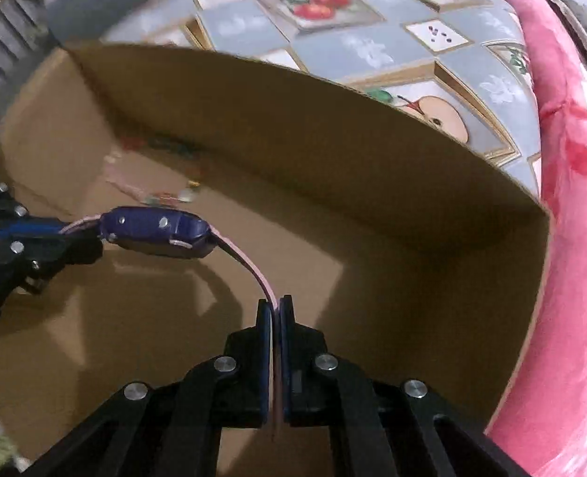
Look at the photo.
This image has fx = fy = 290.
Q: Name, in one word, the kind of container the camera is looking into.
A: Box
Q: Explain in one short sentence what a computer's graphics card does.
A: It processes and renders images for display on a screen.
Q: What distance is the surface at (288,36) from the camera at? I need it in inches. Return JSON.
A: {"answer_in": 9.9}
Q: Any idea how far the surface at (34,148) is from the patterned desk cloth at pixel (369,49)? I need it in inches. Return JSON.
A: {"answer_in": 12.6}
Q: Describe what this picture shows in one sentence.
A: Black gripper fingers reach into an open brown box, holding a thin pink cord attached to a glossy dark blue piece, with a fruit-patterned cloth and pink fabric outside.
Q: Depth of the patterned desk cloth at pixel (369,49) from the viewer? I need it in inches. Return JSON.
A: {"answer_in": 9.5}
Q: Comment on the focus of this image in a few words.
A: Slightly soft, blurry at upper left
